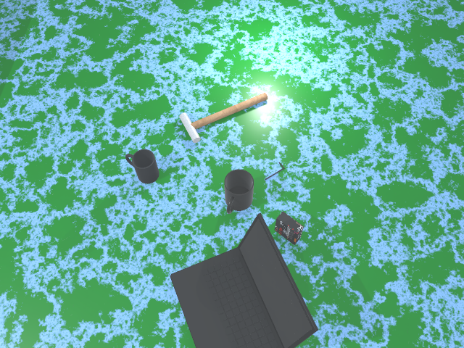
<question>Between the box @ (288,228) and the surface at (460,32), which is at greater depth?</question>
<answer>the surface at (460,32)</answer>
<question>Between the surface at (183,314) and the hammer @ (217,116), which is at greater depth?</question>
<answer>the hammer @ (217,116)</answer>
<question>Between the surface at (275,106) and the surface at (206,265), which is at greater depth?</question>
<answer>the surface at (275,106)</answer>
<question>Is the separation between the surface at (235,180) and the camera under 2.3 metres? Write 1 for yes and 0 for no.</question>
<answer>1</answer>
